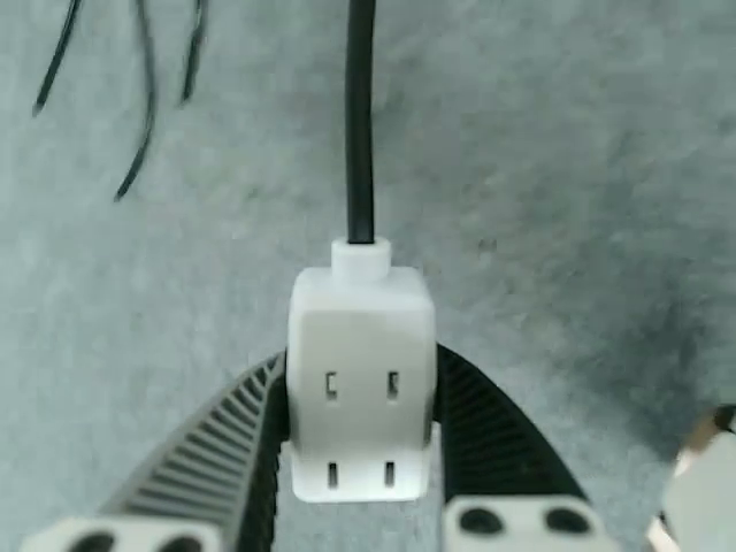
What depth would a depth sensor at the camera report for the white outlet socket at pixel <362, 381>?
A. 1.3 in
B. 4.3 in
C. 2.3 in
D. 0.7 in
B.

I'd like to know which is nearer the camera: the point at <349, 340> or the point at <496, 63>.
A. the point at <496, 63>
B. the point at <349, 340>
B.

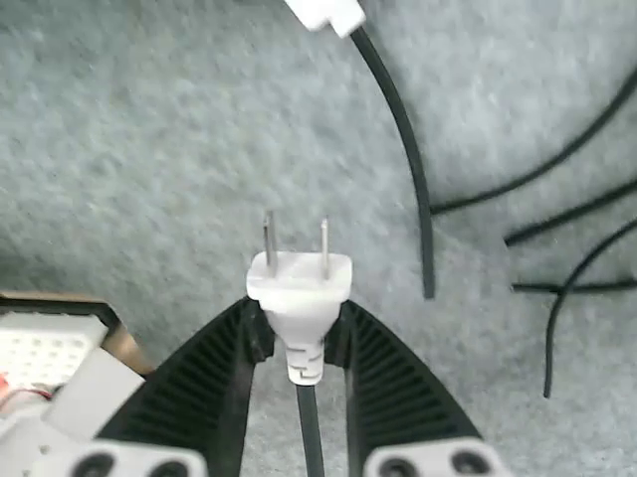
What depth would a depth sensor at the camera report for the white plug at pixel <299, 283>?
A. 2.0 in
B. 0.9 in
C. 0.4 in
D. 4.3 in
D.

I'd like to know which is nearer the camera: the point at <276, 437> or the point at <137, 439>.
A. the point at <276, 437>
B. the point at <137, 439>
B.

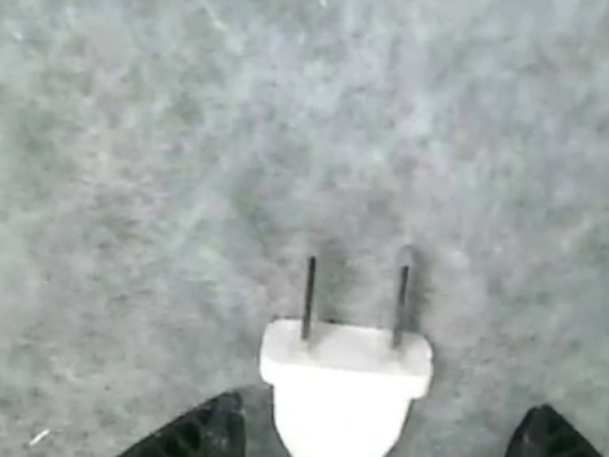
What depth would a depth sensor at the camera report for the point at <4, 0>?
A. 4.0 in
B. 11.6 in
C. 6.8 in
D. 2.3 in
A.

